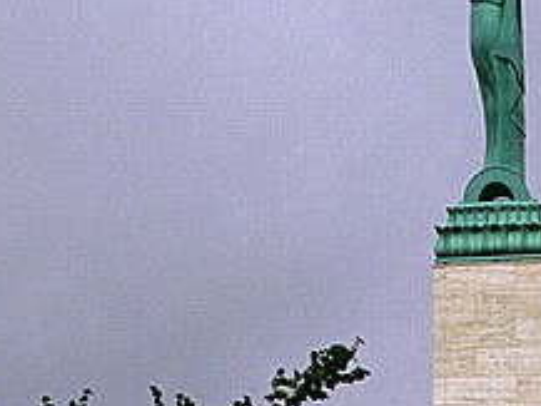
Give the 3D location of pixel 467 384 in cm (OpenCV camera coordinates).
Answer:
(347, 320, 4457)

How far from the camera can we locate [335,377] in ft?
76.9

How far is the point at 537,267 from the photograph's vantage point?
45131 mm

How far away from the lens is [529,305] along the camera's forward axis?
44788mm

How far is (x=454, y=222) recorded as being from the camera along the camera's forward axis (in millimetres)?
45877

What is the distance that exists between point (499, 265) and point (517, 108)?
4569 mm

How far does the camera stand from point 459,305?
45.0 metres

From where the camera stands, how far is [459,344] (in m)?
44.8

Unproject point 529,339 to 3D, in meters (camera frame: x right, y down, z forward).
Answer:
(4.57, 2.42, 44.60)

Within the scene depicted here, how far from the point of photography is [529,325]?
1758 inches

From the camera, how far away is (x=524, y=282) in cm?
4498

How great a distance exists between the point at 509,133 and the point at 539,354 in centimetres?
541

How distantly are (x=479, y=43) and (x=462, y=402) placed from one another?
791 centimetres

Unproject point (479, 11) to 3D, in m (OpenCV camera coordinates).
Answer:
(4.05, -3.71, 49.01)

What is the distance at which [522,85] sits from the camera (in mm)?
49160
